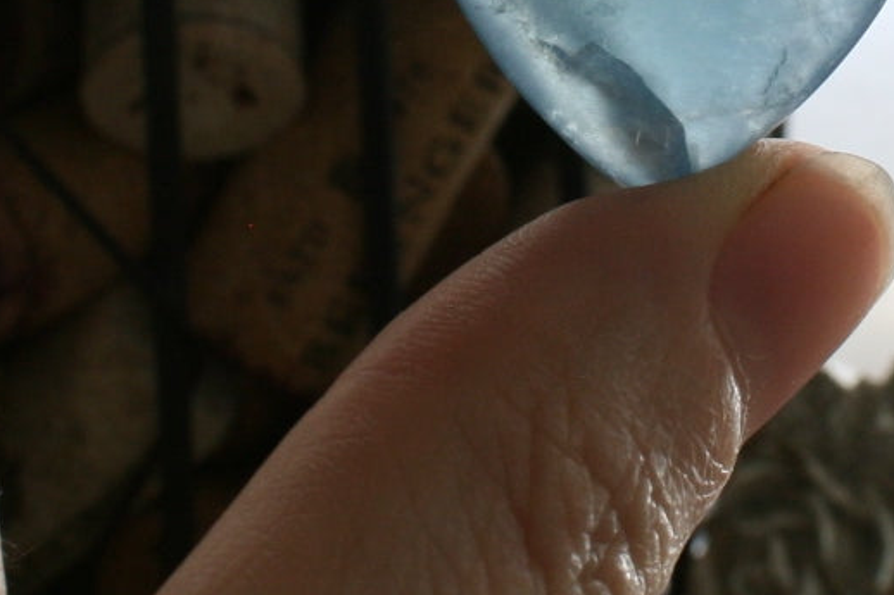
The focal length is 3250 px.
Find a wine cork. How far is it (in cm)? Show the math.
Position in the image: (314, 192)
Edge pixels: (239, 357), (459, 12)
Span in pixels = sqrt((459 - 239)**2 + (357 - 12)**2) = 409 px
True span ~ 3.8 cm
Distance from the camera = focal length * true span / span in pixels = 3250 * 3.8 / 409 = 30.2 cm
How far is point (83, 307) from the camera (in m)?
0.307
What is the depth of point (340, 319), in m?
0.302
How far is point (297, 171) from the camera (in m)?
0.301
